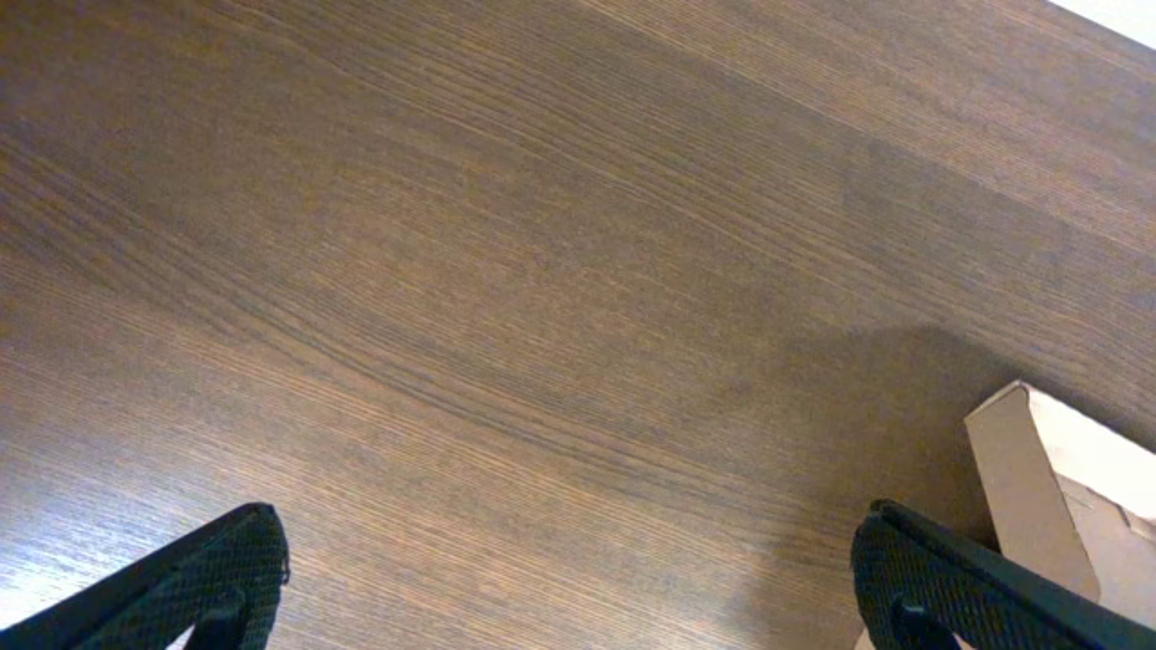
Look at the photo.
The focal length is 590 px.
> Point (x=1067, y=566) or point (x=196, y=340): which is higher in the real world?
Point (x=1067, y=566).
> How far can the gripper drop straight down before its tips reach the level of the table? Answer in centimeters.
25.3 cm.
